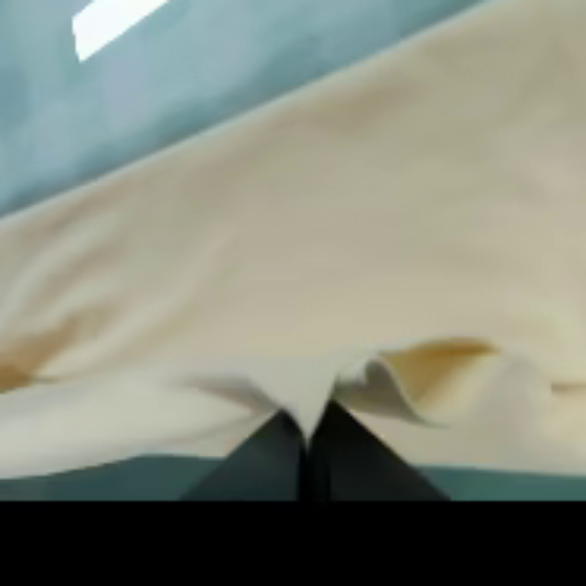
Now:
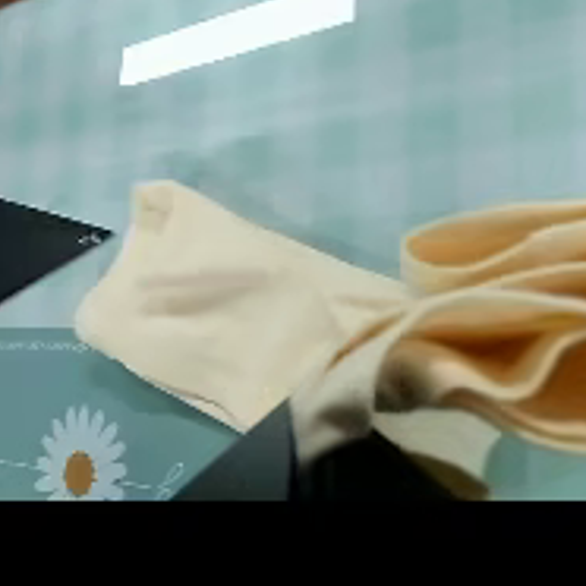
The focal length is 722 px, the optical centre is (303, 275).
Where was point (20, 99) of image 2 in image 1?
out of view
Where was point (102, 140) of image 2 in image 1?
out of view
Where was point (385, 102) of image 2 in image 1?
[132, 122]
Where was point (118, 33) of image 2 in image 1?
out of view
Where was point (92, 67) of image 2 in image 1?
out of view
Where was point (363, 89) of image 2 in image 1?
[109, 111]
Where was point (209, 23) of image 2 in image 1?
out of view
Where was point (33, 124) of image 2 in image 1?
out of view
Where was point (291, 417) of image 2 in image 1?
on the gripper
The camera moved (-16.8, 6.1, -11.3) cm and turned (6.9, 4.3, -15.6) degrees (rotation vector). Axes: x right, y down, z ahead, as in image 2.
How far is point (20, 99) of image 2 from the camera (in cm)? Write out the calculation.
Same point in image 1: out of view, so can't triangulate
Depth by eye ≈ 78.8 cm
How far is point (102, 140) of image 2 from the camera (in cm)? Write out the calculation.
Same point in image 1: out of view, so can't triangulate
Depth by eye ≈ 69.9 cm
